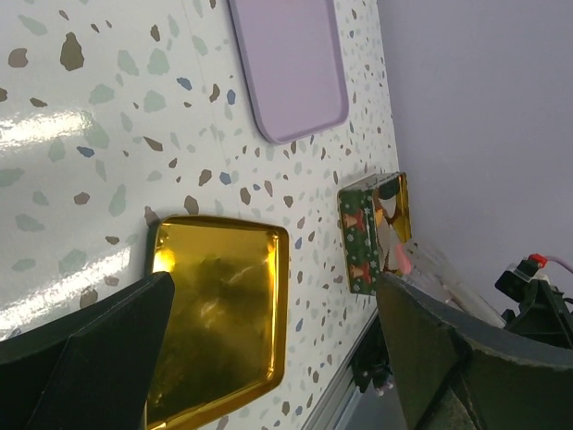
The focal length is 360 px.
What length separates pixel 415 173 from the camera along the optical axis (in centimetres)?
79.9

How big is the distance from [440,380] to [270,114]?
1.169 ft

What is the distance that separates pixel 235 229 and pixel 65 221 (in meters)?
0.155

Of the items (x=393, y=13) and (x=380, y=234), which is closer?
(x=380, y=234)

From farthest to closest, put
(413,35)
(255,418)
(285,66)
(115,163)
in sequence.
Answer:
(413,35) > (285,66) > (255,418) > (115,163)

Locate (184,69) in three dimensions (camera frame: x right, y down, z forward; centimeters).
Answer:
(-8.7, -12.5, 31.1)

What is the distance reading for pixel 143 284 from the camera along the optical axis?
12.4 cm

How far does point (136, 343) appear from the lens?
0.112m

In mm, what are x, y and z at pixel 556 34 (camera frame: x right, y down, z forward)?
(450, -301, 590)

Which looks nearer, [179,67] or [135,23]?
[135,23]

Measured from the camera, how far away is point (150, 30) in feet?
0.932

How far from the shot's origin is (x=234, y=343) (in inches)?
13.96

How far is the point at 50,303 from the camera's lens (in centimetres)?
22.4

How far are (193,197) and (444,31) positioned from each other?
0.616 metres

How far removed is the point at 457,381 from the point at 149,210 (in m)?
0.254

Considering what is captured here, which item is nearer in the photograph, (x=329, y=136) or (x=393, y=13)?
(x=329, y=136)

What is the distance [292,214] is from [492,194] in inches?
20.12

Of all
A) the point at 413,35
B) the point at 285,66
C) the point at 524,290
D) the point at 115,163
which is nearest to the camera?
the point at 115,163

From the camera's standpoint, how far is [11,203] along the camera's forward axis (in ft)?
0.683

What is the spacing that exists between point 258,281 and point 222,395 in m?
0.114

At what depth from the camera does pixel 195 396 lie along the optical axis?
0.314 m

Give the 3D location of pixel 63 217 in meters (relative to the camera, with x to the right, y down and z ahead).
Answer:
(-0.142, 0.002, 0.231)

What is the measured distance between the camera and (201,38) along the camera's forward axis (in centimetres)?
32.6
